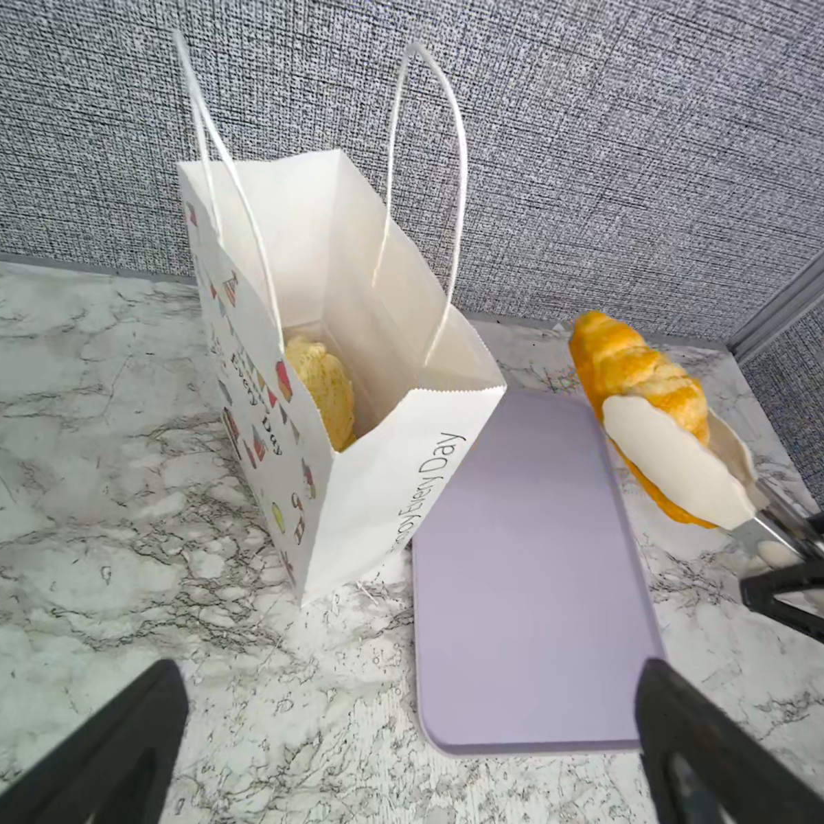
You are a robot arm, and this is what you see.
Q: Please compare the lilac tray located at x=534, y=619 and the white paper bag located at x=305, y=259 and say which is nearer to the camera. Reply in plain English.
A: Looking at the lilac tray located at x=534, y=619 and the white paper bag located at x=305, y=259, what sits nearer the lens is the white paper bag.
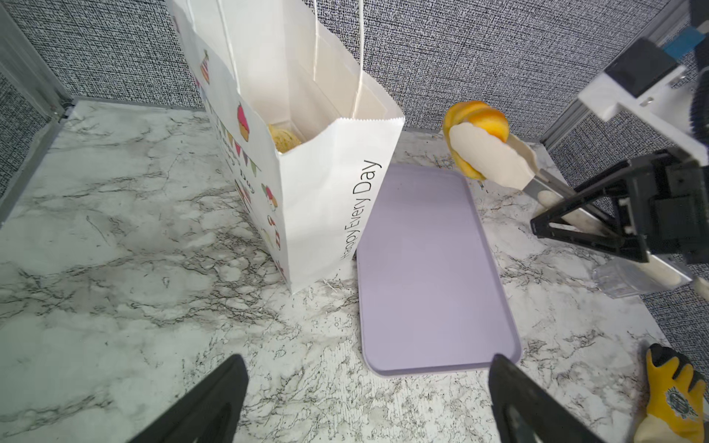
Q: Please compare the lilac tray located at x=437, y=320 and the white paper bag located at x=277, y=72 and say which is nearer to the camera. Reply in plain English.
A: Looking at the lilac tray located at x=437, y=320 and the white paper bag located at x=277, y=72, what sits nearer the lens is the white paper bag.
